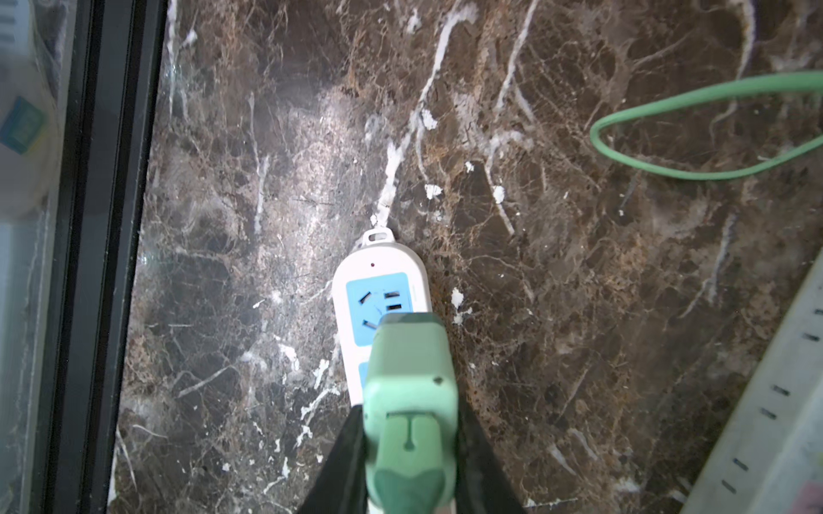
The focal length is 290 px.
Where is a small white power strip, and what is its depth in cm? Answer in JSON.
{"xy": [378, 263], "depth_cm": 15.2}
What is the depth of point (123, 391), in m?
0.204
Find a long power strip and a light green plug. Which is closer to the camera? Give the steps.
Long power strip: at (750, 470), depth ~ 14.8 cm
Light green plug: at (409, 391), depth ~ 7.1 cm
Comparison: 7.1 < 14.8
Closer: light green plug
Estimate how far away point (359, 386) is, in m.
0.157
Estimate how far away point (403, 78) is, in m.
0.172
